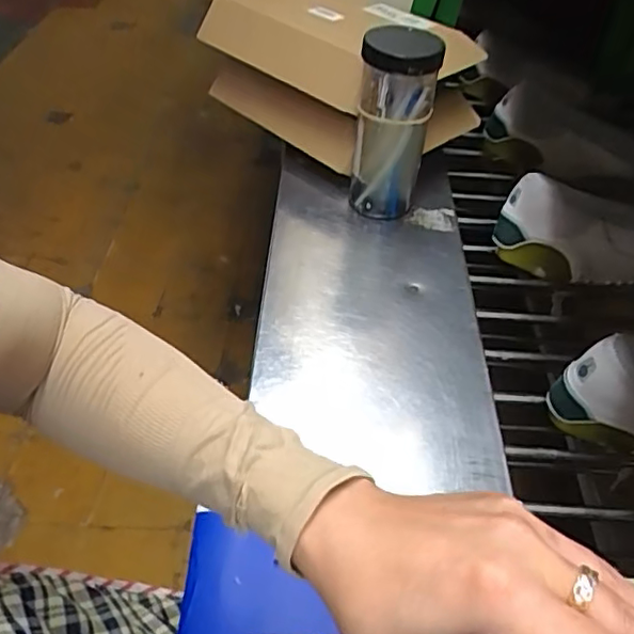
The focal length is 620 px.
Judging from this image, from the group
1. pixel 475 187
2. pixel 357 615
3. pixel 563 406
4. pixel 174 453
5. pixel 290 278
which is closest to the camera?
pixel 357 615

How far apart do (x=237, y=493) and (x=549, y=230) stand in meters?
0.612

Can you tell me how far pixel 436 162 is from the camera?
0.867 metres

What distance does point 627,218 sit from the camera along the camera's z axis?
77.2 cm

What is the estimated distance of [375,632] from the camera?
0.224m

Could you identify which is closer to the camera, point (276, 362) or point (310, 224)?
point (276, 362)

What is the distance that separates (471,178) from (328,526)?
81.5cm

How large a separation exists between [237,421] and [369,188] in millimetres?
539

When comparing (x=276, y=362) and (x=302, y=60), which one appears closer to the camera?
(x=276, y=362)

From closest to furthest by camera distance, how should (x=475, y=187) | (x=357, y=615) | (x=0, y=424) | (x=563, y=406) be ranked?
1. (x=357, y=615)
2. (x=563, y=406)
3. (x=475, y=187)
4. (x=0, y=424)

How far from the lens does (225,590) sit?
1.440ft

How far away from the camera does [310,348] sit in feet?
2.067

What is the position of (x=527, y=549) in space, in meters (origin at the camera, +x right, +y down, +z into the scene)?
(0.074, 0.082, 0.217)

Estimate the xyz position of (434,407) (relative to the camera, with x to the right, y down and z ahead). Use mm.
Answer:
(112, 85, 583)

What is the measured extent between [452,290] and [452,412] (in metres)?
0.179

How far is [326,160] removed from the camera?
0.840m

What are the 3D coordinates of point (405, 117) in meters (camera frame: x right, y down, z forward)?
(0.105, -0.236, 0.731)

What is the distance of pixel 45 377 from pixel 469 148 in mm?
854

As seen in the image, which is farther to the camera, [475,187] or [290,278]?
[475,187]

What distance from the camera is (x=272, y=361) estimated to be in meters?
0.612

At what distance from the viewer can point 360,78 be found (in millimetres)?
706

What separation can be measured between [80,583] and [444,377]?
14.50 inches

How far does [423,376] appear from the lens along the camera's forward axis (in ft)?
2.010
